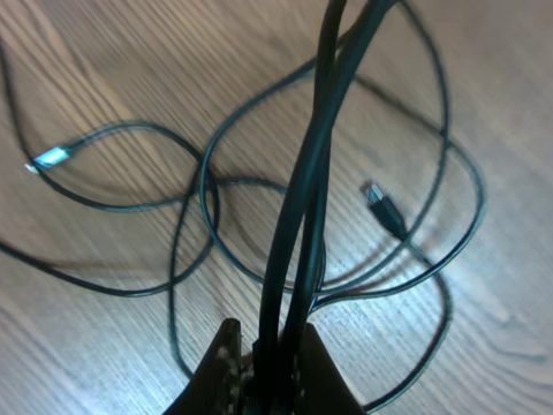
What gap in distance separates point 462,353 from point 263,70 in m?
0.260

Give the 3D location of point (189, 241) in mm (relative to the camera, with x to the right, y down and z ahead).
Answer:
(-66, 26, 285)

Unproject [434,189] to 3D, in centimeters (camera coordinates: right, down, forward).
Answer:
(11.8, -1.3, 27.8)

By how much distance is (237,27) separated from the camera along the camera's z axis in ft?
0.931

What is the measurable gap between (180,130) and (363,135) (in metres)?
0.139

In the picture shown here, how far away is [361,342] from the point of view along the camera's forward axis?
28.1cm

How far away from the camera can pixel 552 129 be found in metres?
0.276

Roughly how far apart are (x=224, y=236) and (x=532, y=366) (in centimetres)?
25.1

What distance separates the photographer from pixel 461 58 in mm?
278

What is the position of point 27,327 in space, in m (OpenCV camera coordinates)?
(-0.196, 0.095, 0.291)

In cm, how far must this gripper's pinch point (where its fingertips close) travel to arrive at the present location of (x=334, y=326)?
19.9

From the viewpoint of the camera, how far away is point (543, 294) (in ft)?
0.907

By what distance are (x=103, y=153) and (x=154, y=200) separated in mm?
54

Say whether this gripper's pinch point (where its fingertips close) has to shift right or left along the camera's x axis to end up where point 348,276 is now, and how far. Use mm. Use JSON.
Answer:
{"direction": "right", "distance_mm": 55}

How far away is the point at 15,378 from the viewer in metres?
0.291

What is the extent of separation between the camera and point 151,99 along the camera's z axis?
0.938ft

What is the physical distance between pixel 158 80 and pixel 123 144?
5.6 centimetres

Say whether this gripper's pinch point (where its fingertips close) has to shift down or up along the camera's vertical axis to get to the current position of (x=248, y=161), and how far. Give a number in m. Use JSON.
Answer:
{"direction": "up", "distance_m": 0.068}

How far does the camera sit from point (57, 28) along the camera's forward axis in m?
0.289

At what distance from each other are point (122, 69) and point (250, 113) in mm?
105

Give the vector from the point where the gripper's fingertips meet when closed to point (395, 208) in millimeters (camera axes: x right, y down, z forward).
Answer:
(89, -34, 181)

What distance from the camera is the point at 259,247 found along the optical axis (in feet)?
0.929
